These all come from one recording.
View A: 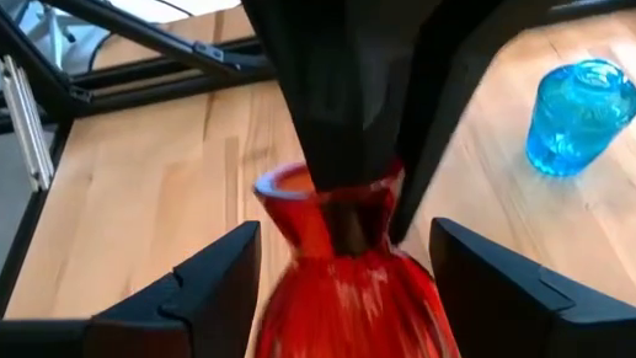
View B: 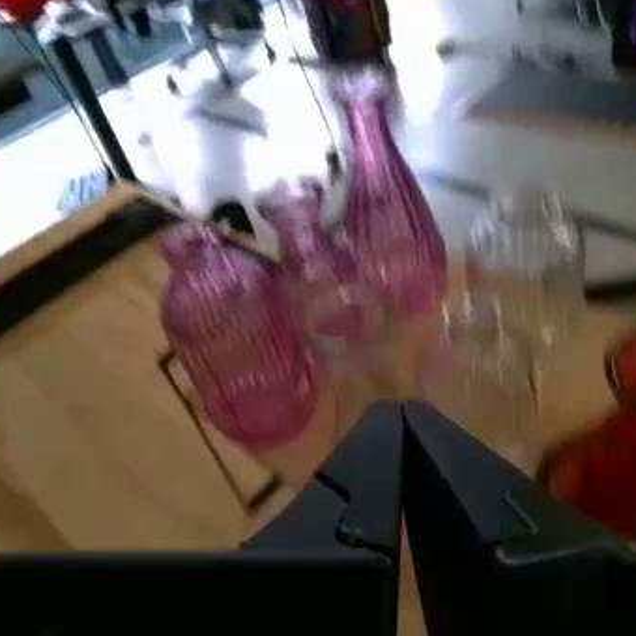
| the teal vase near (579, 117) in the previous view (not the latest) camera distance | 31 cm |
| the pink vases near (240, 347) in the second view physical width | 6 cm |
